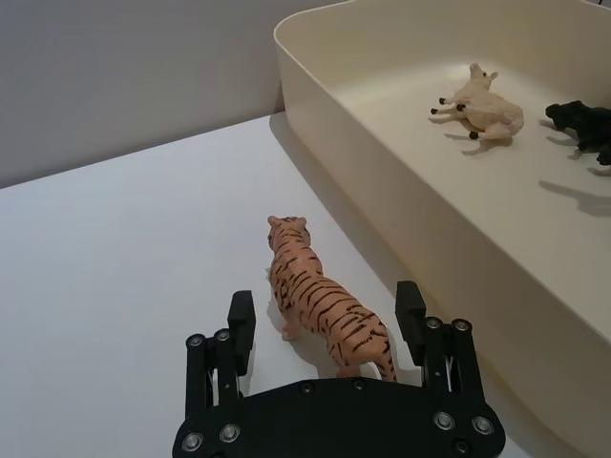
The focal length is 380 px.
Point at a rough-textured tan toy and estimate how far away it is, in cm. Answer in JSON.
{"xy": [484, 109], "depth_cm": 29.4}
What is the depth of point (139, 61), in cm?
27.2
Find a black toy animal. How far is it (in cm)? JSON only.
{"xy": [590, 123], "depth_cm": 28.4}
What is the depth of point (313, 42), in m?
0.311
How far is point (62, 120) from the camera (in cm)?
27.4
